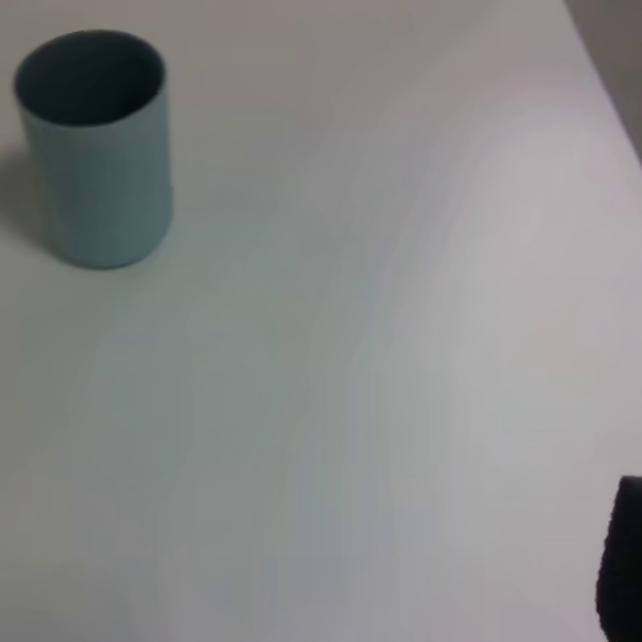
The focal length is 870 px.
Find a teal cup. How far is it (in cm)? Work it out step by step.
Pixel: (96, 145)
Endpoints: (77, 32), (135, 262)
Span in the image = sqrt((135 - 77)^2 + (262 - 32)^2) = 237 px
Physical span ≈ 11.3 cm
Depth = focal length * physical span / span in the image = 870 * 11.3 / 237 = 41.5 cm
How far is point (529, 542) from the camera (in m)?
0.356
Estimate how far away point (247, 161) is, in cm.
50.6
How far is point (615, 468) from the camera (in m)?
0.376
